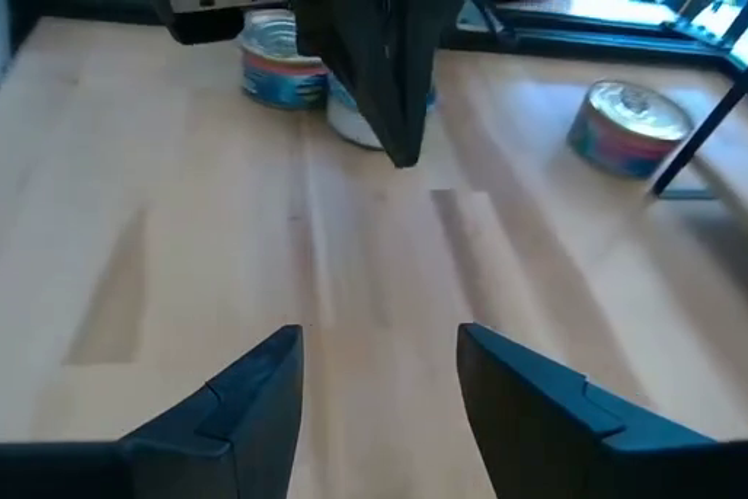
Input: What's the approach-axis offset to the green-label tuna tin at (632, 124) from the fingertips?
a) 50.0 inches b) 11.2 inches c) 18.4 inches d) 30.4 inches
Output: b
Input: Relative to the gripper, how far over to the left or right is the green-label tuna tin at (632, 124)?
a) 8.5 inches left b) 8.5 inches right
Output: b
Input: Up or down, going by the wrist camera, to point the end effector at the green-label tuna tin at (632, 124)?
a) up b) down
Output: a
